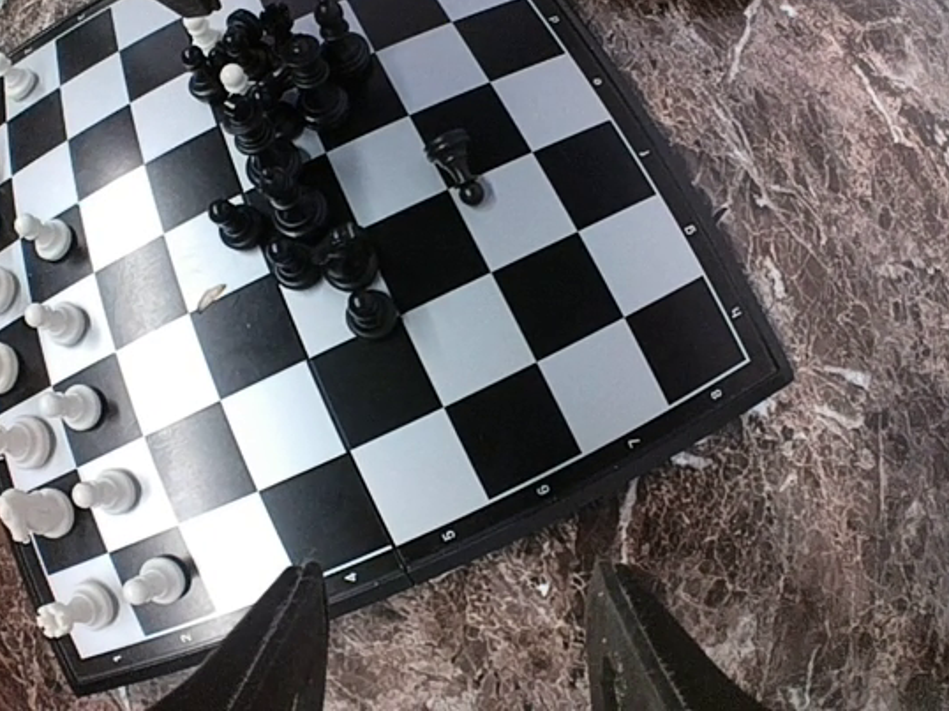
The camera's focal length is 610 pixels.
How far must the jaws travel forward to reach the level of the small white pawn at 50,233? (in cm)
About 11.5 centimetres.
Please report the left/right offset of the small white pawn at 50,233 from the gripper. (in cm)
Left by 14.9 centimetres.
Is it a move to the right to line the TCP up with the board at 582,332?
Yes.
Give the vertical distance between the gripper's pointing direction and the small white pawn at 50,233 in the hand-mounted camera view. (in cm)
Up by 2.5 centimetres.
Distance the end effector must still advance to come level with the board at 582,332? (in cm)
About 9.9 centimetres.
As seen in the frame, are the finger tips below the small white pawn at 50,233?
Yes.
